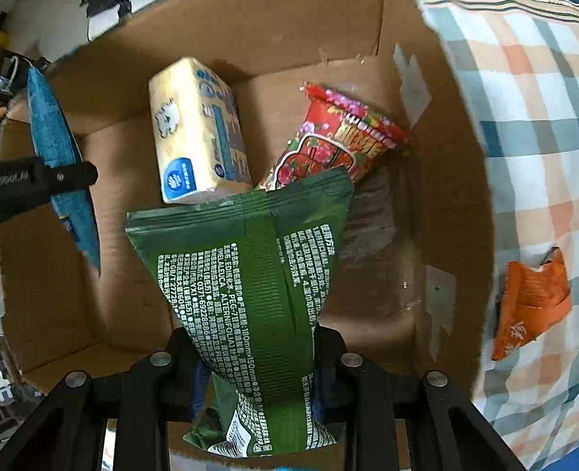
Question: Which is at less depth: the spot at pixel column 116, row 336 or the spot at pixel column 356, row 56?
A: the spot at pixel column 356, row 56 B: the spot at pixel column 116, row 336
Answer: A

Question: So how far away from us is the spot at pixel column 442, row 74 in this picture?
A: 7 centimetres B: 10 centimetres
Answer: B

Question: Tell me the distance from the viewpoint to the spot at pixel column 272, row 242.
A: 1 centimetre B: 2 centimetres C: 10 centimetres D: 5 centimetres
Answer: C

